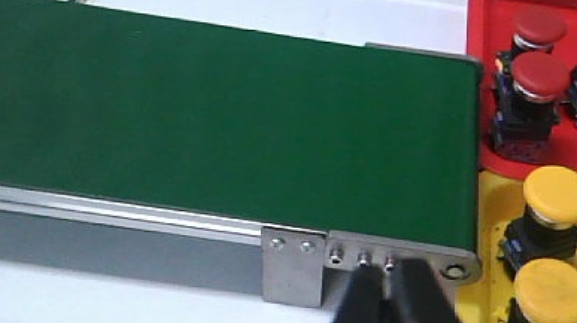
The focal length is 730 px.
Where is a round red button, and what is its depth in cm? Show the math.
Position in the image: (541, 76)
Edges: (521, 55), (560, 93)
Span in the image = sqrt((560 - 521)^2 + (93 - 55)^2) = 54 px
Actual span: about 3.6 cm
Distance = focal length * actual span / span in the image = 730 * 3.6 / 54 = 48.7 cm
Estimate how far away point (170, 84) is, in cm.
43.3
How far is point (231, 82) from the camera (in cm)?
43.9
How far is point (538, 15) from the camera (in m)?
0.50
